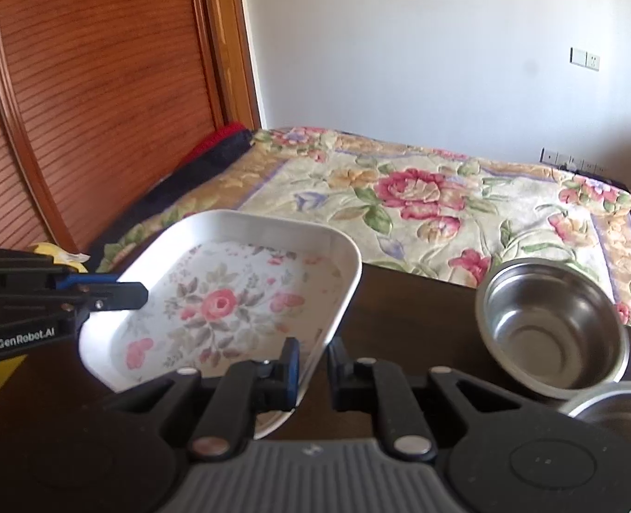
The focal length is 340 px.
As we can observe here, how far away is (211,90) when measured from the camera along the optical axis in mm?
1018

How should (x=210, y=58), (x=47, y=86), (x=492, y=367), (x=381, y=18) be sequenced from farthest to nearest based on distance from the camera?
(x=381, y=18), (x=210, y=58), (x=47, y=86), (x=492, y=367)

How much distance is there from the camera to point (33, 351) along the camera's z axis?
0.256 metres

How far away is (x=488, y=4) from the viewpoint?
1149mm

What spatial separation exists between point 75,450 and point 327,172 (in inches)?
39.77

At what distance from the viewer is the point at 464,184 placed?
3.013 ft

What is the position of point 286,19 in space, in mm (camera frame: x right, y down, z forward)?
(-162, -1359, 1615)

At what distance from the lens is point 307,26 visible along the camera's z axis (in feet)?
5.263

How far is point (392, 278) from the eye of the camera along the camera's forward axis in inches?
11.46

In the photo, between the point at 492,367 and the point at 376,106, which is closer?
the point at 492,367

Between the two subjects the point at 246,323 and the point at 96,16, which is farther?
the point at 96,16

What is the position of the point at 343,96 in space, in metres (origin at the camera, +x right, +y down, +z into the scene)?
(0.159, -0.922, 1.814)

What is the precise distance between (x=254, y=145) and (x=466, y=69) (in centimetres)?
116.1

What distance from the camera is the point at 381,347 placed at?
0.781 feet

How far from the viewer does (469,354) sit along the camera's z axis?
222mm

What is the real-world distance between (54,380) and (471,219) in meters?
0.866

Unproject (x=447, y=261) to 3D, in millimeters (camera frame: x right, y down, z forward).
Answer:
(281, 9, 692)

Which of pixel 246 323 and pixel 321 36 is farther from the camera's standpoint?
pixel 321 36

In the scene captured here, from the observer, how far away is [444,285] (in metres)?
0.278

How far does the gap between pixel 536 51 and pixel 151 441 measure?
1.894 m

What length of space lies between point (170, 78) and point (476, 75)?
1416mm

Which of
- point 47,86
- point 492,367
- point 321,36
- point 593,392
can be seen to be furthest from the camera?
point 321,36

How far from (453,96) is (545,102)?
506 millimetres
